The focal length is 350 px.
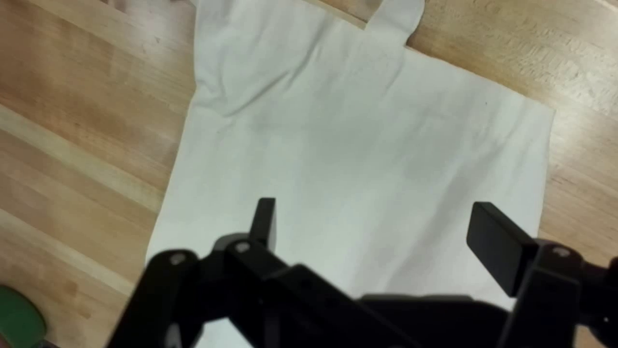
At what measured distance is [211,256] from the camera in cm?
11.6

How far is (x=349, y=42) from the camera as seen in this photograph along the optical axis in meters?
0.211

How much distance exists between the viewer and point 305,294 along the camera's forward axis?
0.085 meters

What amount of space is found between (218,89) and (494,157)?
0.554 feet

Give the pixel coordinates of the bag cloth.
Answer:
(347,140)

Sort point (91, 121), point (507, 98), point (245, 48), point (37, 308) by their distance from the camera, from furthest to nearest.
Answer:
point (37, 308)
point (91, 121)
point (245, 48)
point (507, 98)

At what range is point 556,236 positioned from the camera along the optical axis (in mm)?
241

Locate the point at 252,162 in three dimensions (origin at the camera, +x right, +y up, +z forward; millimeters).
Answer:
(-38, 9, 237)

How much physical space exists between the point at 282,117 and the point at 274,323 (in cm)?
15.3

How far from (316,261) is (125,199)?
198 mm

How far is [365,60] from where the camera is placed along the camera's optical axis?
21.1cm

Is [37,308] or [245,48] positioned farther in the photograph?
[37,308]

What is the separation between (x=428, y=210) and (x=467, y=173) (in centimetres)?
3.0

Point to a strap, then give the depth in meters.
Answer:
(397, 20), 0.206 meters

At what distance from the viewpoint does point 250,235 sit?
0.402 ft

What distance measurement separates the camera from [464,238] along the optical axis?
20.4 centimetres

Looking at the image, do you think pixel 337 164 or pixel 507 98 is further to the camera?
pixel 337 164

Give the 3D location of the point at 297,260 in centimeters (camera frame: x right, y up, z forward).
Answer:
(-0.9, -5.9, 24.3)

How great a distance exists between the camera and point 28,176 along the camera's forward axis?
347 millimetres
